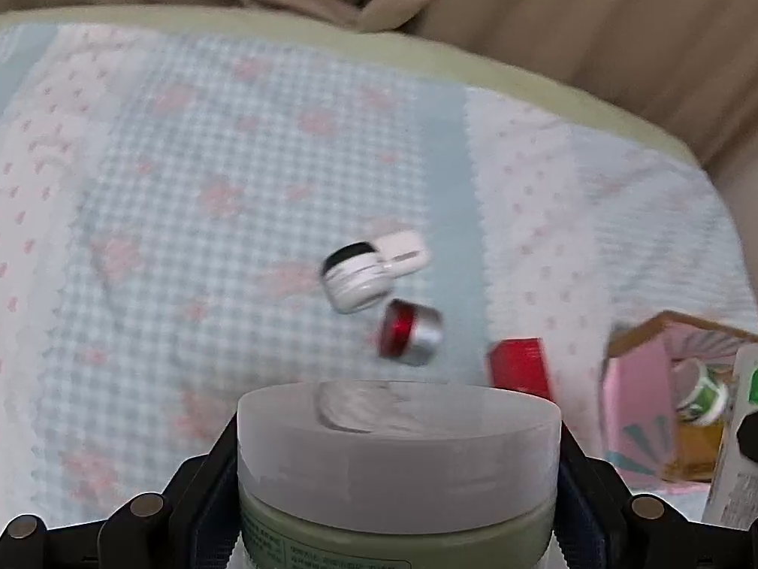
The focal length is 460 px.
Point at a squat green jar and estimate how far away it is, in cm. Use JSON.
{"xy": [395, 551], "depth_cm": 6.9}
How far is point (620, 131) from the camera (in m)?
0.703
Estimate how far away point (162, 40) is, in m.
0.464
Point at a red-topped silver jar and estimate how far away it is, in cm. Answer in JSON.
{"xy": [410, 332], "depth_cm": 38.3}
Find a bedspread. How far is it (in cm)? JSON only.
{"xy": [23, 288], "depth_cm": 31.1}
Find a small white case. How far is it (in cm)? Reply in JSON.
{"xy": [403, 253], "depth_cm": 43.8}
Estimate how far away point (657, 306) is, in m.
0.544
